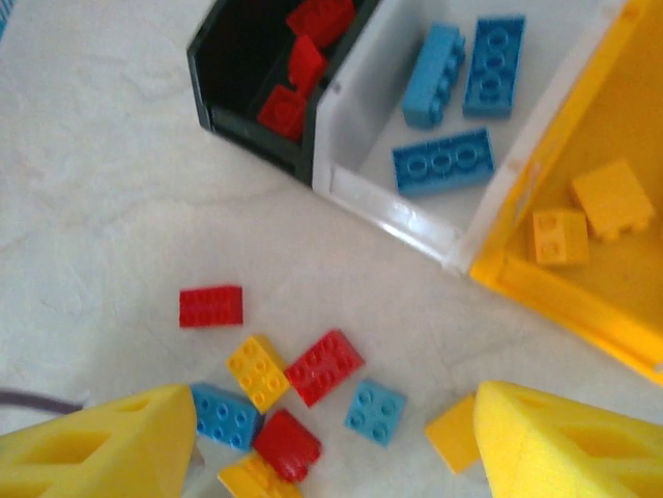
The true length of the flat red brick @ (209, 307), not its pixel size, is 5.2 cm.
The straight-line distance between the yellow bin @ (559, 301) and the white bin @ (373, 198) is 12.3 cm.
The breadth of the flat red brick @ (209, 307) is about 3.2 cm.
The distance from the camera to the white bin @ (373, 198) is 26.5 cm.
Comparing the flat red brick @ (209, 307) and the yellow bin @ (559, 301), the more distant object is the flat red brick.
